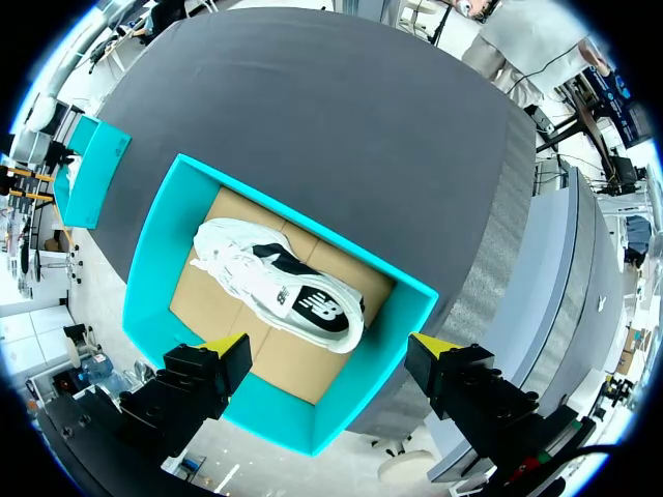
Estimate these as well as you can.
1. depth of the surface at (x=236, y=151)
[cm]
Approximately 36.2 centimeters.
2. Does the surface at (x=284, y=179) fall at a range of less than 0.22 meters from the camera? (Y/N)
N
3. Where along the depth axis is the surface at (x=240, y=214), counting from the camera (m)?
It's 0.355 meters away.
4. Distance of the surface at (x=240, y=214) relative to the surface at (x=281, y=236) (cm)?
About 9.3 centimeters.
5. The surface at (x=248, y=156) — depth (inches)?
That's 14.2 inches.
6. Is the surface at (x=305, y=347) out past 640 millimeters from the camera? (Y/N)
N
